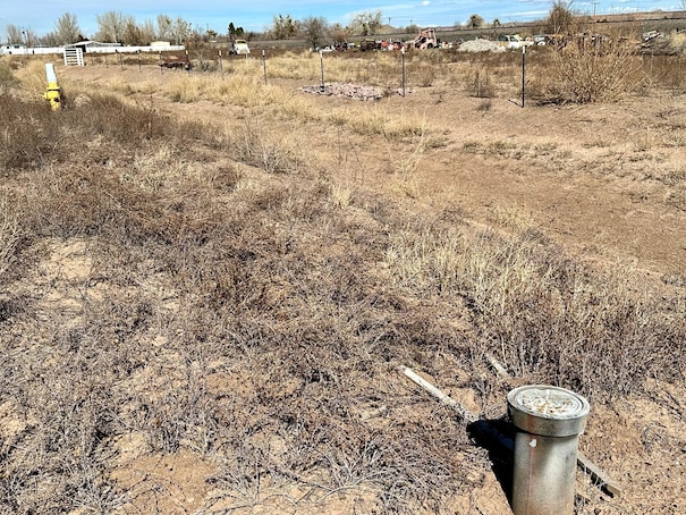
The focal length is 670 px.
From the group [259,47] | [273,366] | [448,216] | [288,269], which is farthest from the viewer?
[259,47]

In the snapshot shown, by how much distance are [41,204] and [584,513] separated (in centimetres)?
608

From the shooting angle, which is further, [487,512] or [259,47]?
[259,47]

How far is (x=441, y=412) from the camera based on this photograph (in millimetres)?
3799

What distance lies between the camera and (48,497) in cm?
308

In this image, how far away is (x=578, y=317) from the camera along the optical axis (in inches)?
184

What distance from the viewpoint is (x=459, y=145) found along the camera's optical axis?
13609mm

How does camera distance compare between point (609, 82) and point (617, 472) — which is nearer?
point (617, 472)

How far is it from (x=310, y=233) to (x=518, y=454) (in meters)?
4.18

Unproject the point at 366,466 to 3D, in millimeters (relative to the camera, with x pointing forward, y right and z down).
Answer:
(3341, 119, 1051)

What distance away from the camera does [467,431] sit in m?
3.64

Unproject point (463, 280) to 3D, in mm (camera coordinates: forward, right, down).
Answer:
(5587, 1007, 195)

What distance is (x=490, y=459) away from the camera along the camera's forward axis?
3455mm

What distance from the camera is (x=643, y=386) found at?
4136 mm

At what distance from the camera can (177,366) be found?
14.1ft

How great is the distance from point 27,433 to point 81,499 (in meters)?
0.68

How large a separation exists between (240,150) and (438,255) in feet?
20.7

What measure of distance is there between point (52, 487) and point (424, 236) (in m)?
4.14

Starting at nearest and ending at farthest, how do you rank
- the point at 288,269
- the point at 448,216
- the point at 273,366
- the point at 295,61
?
1. the point at 273,366
2. the point at 288,269
3. the point at 448,216
4. the point at 295,61

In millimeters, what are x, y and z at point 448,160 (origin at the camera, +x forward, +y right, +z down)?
(12565, 1985, -1826)

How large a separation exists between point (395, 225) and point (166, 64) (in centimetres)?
3412

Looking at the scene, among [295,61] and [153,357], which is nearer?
[153,357]

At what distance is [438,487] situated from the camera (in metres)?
3.23
